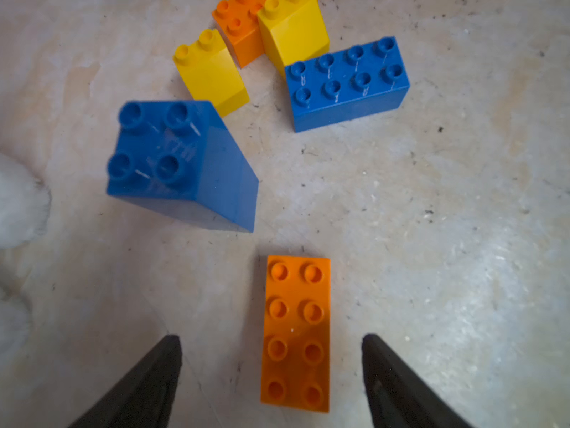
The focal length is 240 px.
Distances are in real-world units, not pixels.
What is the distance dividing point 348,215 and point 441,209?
1.94 inches

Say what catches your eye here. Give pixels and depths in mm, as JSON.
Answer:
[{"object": "long orange brick", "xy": [296, 333], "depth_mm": 116}]

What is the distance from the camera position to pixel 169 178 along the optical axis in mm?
72

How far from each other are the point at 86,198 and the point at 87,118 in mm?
60

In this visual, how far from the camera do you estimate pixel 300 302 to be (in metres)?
0.119

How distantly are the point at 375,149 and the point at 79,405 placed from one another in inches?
8.93

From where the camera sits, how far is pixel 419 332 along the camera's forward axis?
12.9 centimetres

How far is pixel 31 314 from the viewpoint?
14.8cm

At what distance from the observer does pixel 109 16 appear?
7.40 inches

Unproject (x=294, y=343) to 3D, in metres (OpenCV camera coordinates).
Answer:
(0.004, 0.057, 0.115)

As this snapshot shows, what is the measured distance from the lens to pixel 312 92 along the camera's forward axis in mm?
137

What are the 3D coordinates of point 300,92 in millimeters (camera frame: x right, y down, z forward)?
(8, -64, 137)

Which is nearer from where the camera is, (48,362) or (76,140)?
(48,362)

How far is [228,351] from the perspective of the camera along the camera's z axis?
13.5cm

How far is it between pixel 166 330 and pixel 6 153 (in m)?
0.187

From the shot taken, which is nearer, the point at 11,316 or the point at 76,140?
the point at 11,316

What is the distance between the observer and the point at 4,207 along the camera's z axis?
0.137 meters
